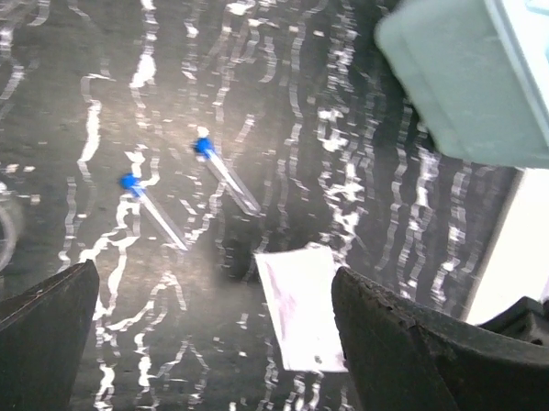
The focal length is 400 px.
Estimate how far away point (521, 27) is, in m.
0.258
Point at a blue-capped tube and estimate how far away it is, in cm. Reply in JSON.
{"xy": [131, 183], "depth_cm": 32.3}
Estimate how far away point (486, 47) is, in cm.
28.7
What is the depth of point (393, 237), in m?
0.438
